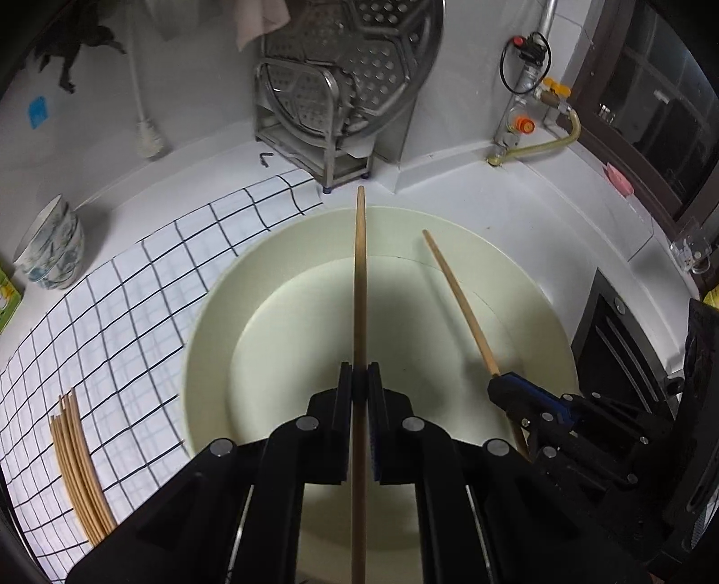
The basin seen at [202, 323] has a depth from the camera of 0.157 m.
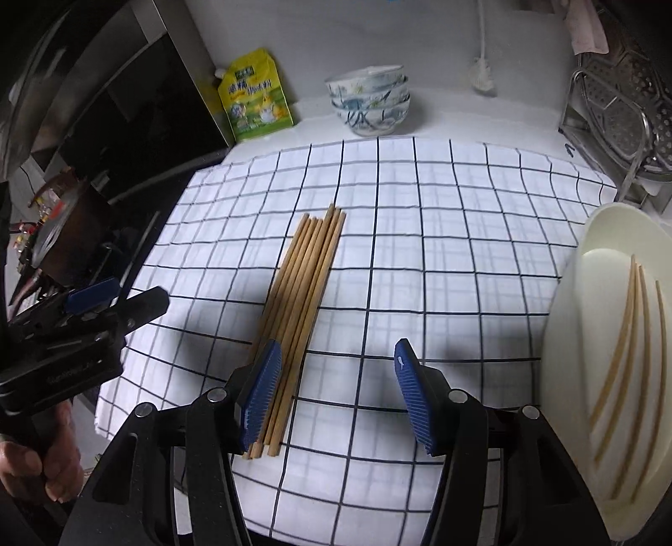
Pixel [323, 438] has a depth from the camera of 0.167 m.
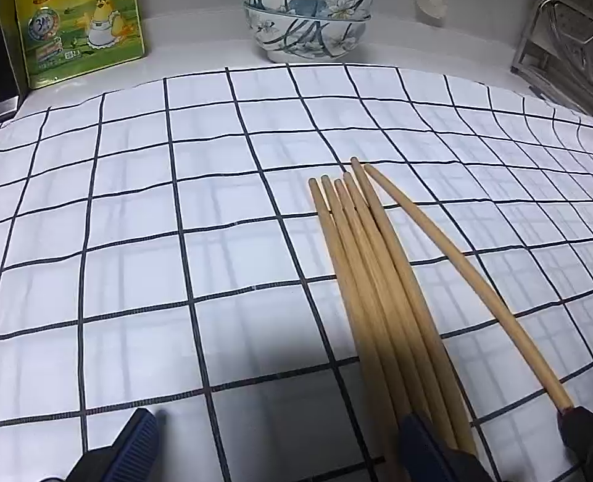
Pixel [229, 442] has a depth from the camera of 0.109 m.
